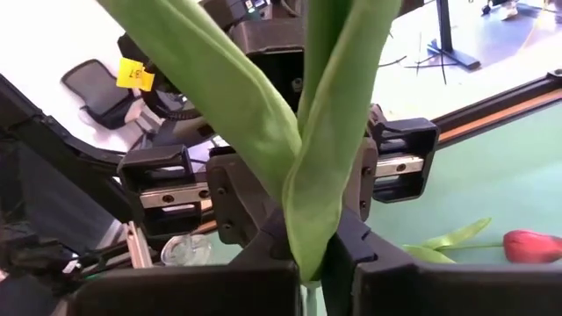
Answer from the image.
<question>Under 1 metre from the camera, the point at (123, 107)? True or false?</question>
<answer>False.</answer>
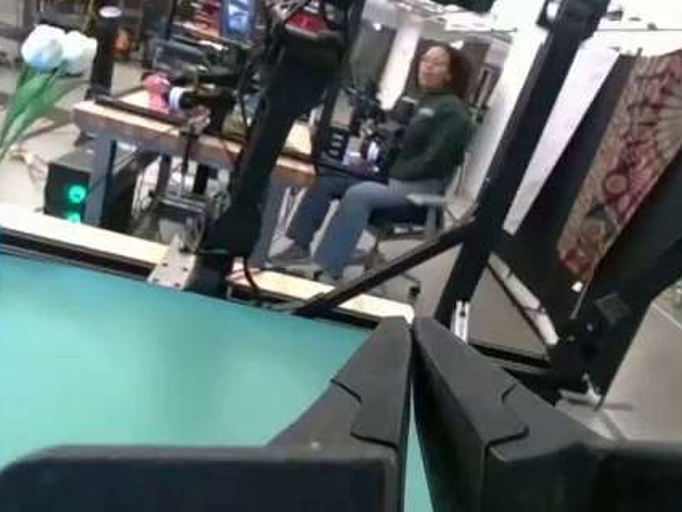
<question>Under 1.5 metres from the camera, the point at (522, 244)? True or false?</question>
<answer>False.</answer>
